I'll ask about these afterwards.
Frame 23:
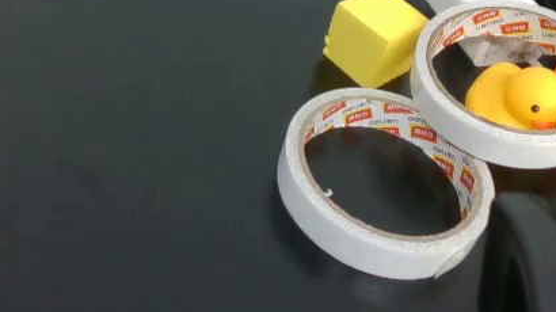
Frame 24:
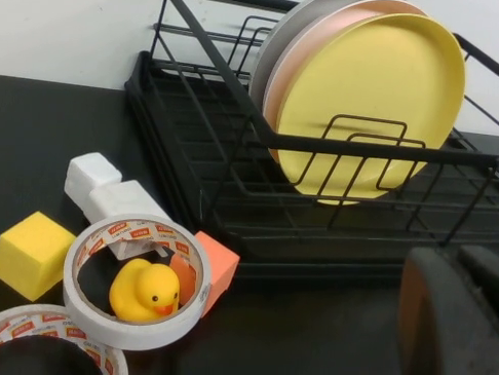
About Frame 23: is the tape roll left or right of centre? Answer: right
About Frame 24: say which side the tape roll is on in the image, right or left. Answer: left
